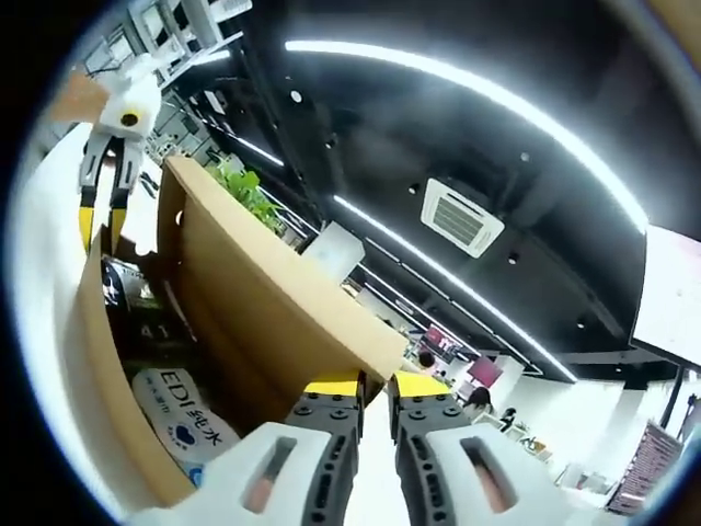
quick check: the surface at (x=452, y=100) or the surface at (x=450, y=241) closer to cam? Tell me briefly.

The closer one is the surface at (x=452, y=100).

Which is farther from the spot the photo was taken from, the surface at (x=321, y=166) or the surface at (x=489, y=384)? Tell me briefly.

Farther: the surface at (x=321, y=166)

Depth of the surface at (x=334, y=78) from the viewer? Roughly is fine. Tell me briefly.

It's about 1.9 m away.

distance camera the surface at (x=515, y=109)
Roughly is fine. Tell me briefly.

1.2 m or so.

how far is it the surface at (x=321, y=166) to the surface at (x=334, y=78)
Roughly is fine. Tell me briefly.

Just about 1.7 m.

Roughly how far is the surface at (x=450, y=241) from the surface at (x=551, y=344) in the actual scene? Roughly is fine. Tell me briefly.

2.8 m or so.

Guess how far the surface at (x=551, y=344) is from the lens. Roughly is fine. Tell me briefly.

About 3.0 m.

Can you measure the surface at (x=452, y=100) to the surface at (x=489, y=384)? Roughly is fine. Tell me briefly.

My estimate is 3.6 m.

